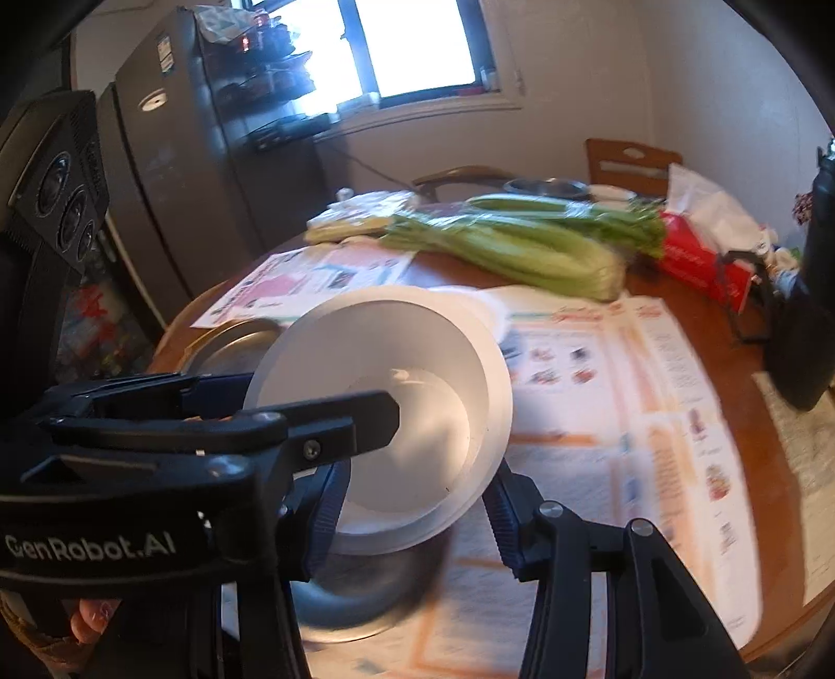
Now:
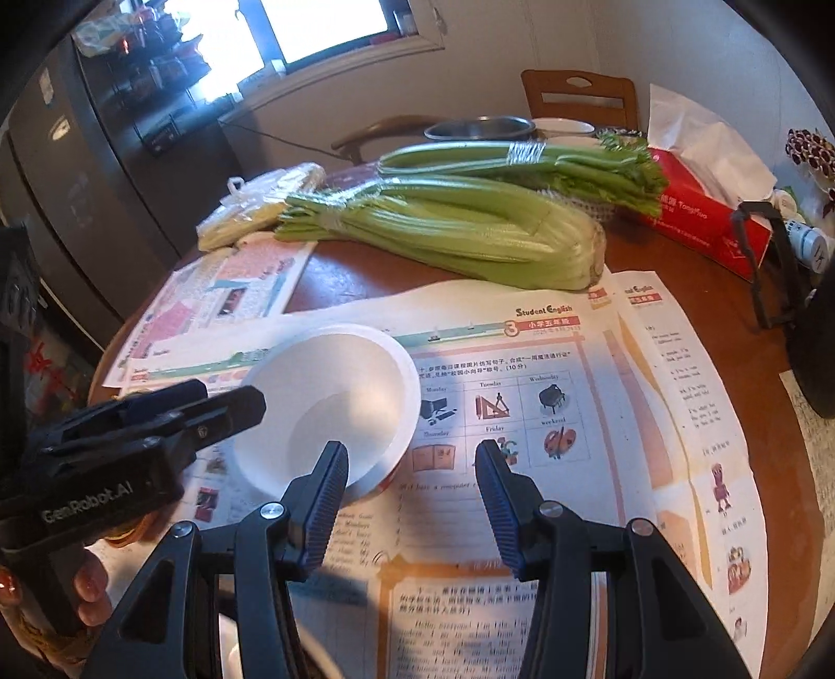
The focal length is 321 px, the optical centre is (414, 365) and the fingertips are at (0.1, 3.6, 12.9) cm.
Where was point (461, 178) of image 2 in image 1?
[532, 222]
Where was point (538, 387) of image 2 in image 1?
[570, 350]
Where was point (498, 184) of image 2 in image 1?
[557, 228]
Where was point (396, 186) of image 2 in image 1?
[486, 221]
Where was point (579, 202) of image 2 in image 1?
[610, 246]
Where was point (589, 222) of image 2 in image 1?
[613, 257]
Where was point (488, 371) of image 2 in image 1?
[538, 338]
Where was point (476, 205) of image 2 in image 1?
[541, 240]
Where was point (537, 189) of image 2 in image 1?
[583, 234]
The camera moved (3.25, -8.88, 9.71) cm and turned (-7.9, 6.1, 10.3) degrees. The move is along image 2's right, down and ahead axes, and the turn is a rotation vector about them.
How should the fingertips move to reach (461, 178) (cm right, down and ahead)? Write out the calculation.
In image 1: (532, 222)
Lens distortion: too large to triangulate
Depth ≈ 23.4 cm
Right of the camera ≈ 4.0 cm
Down from the camera ≈ -15.6 cm
Offset = (right, down, depth) - fingertips = (4.0, -15.6, 23.4) - (0.1, 3.6, 12.9) = (3.9, -19.2, 10.5) cm
Is that point where the fingertips would close? no
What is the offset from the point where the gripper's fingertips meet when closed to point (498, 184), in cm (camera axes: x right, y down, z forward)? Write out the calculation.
In image 1: (557, 228)
Lens distortion: too large to triangulate
Depth ≈ 20.9 cm
Right of the camera ≈ 6.4 cm
Down from the camera ≈ -13.7 cm
Offset = (right, down, depth) - fingertips = (6.4, -13.7, 20.9) - (0.1, 3.6, 12.9) = (6.3, -17.3, 8.0) cm
Is that point where the fingertips would close? no
